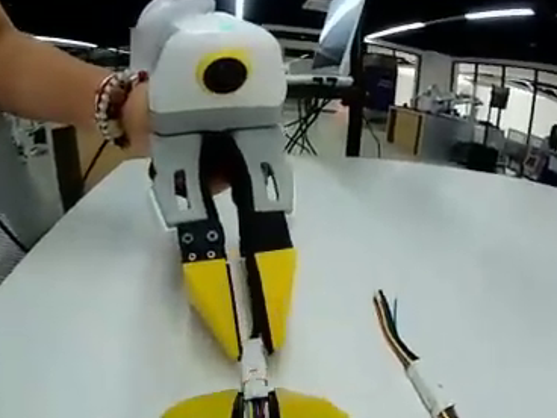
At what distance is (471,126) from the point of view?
4.446 m

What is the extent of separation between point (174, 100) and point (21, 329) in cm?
17.0

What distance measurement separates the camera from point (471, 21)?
13.014 feet

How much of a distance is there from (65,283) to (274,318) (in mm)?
164

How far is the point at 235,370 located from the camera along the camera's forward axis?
144 mm

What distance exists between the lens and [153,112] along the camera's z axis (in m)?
0.160

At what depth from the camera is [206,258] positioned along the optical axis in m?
0.146

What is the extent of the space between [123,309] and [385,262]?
0.202 meters

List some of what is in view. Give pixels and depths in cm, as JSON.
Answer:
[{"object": "joined white connectors", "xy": [253, 371], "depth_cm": 12.6}]

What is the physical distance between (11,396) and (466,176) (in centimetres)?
75.9

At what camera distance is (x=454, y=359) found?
15.2 cm

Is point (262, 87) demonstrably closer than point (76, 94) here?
Yes

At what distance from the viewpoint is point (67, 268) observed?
0.695 feet

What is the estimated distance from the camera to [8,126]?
0.830 ft

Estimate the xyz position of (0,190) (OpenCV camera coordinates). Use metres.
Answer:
(-0.269, -0.030, 0.226)

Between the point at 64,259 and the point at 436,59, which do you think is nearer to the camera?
the point at 64,259

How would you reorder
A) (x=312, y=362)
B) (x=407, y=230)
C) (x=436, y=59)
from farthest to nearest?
(x=436, y=59)
(x=407, y=230)
(x=312, y=362)

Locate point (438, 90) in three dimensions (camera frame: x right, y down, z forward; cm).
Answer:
(280.8, -215.5, 486.1)
